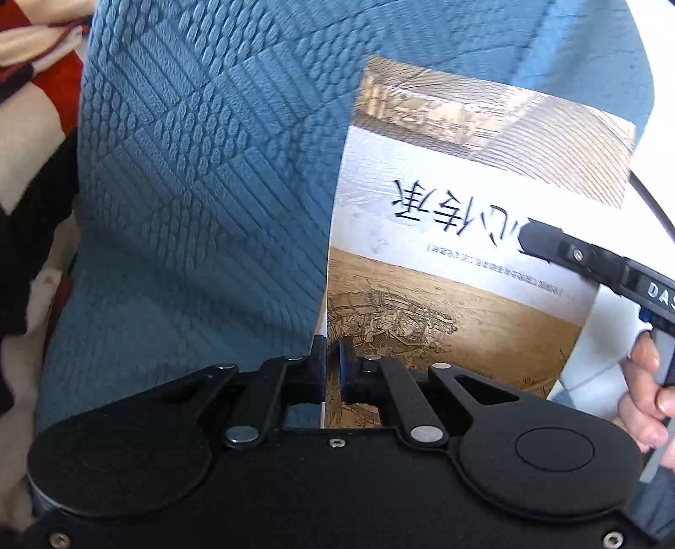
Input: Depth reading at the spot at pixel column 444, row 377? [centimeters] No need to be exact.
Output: 9 cm
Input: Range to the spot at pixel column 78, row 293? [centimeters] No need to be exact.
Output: 21 cm
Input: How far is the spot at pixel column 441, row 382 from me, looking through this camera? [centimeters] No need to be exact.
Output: 8 cm
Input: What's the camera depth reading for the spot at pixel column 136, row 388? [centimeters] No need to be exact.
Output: 20 cm
